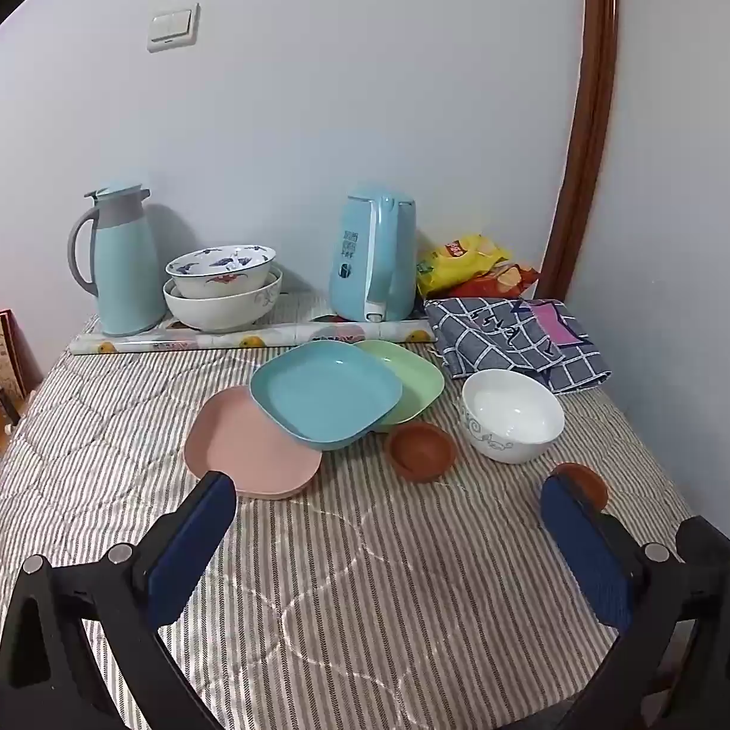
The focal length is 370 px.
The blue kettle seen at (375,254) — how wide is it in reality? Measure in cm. about 12.7 cm
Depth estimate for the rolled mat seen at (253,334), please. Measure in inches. about 19.6 in
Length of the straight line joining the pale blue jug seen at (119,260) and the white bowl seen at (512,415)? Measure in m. about 0.602 m
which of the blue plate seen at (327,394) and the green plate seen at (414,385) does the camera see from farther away the green plate
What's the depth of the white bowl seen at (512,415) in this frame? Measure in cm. about 42.5 cm
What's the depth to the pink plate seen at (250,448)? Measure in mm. about 359 mm
